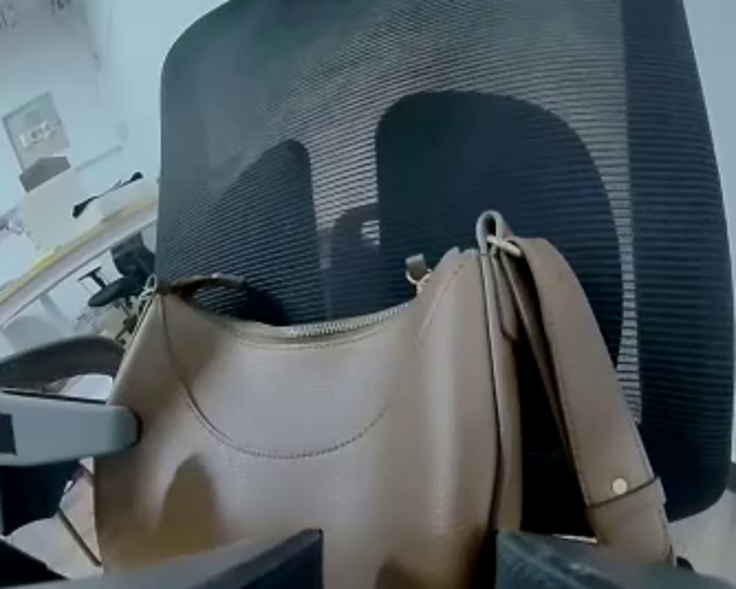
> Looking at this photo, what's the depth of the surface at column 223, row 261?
Roughly 276mm
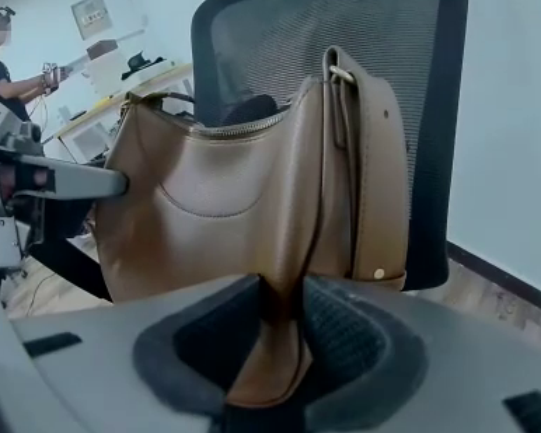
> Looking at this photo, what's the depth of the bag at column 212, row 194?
Roughly 160mm
